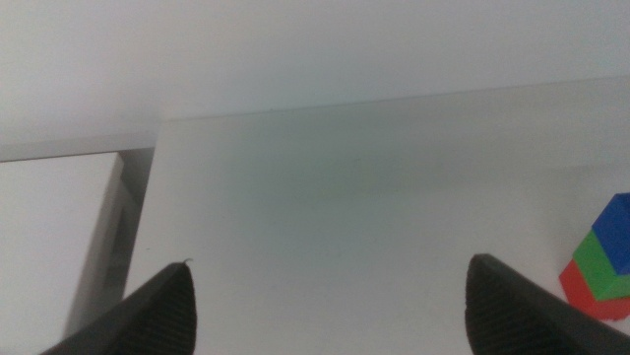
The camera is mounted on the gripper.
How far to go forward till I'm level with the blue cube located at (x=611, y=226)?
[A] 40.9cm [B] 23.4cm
[B] 23.4cm
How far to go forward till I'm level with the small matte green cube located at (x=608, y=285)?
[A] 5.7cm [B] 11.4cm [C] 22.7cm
[C] 22.7cm
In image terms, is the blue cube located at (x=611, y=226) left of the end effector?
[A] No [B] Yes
[A] No
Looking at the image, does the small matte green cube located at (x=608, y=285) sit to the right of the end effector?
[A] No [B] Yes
[B] Yes
